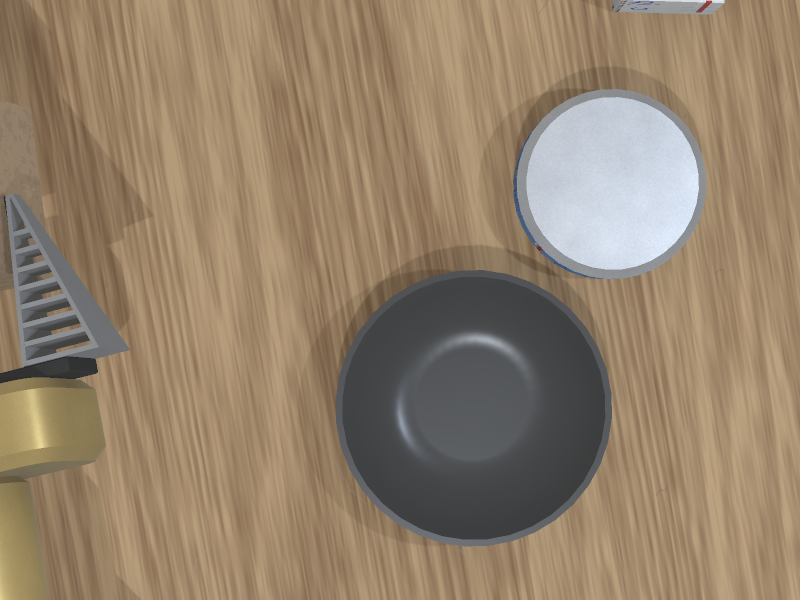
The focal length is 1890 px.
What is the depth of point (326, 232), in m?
0.877
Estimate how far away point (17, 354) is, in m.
0.877
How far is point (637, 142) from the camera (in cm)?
84.1
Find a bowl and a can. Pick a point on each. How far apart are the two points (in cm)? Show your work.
Bowl: at (473, 408), depth ≈ 87.3 cm
Can: at (609, 184), depth ≈ 84.2 cm
Offset in the image plane ≈ 11.8 cm
Depth offset = 87.3 - 84.2 = 3.1 cm
Straight-line distance = √(offset in the image plane² + depth offset²) = √(11.8² + 3.1²) = 12.2 cm
